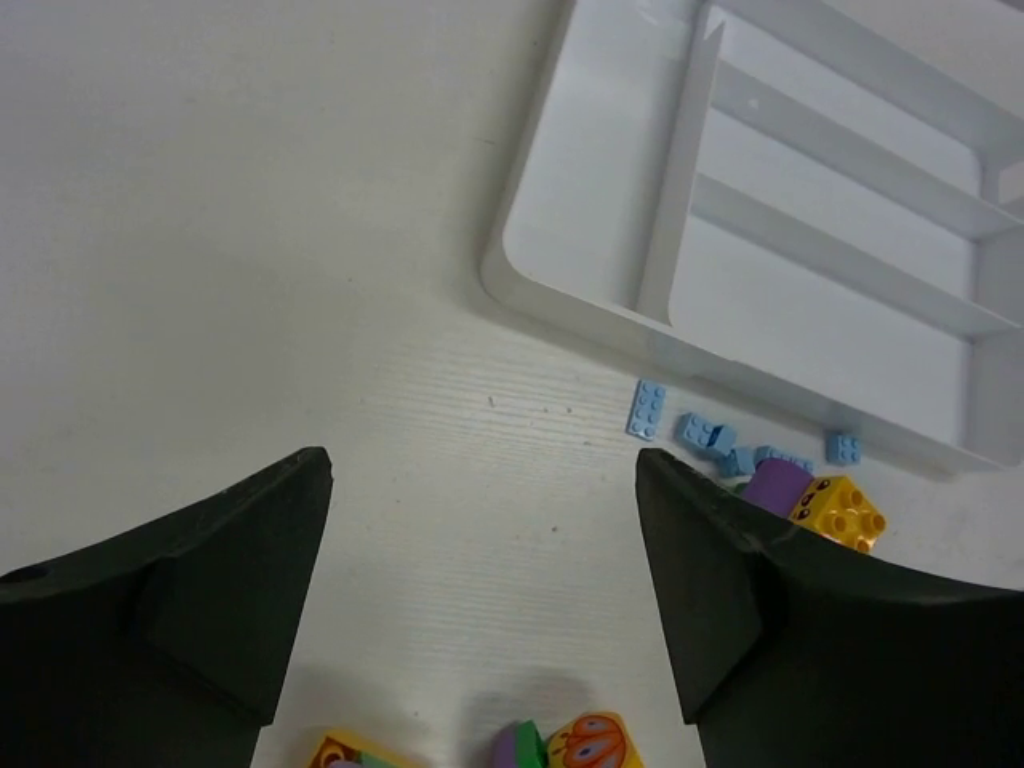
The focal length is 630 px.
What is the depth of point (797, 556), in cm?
8.2
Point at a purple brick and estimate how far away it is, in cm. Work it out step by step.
Location: (776, 487)
Opposite edges: (755, 473), (798, 497)
Apparent size = √((798 - 755)² + (497 - 473)²) = 49 px
Actual size ≈ 2.4 cm
Depth = focal length · actual size / apparent size = 630 · 2.4 / 49 = 30.9 cm
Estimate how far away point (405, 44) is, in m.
0.342
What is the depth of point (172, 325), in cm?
28.0
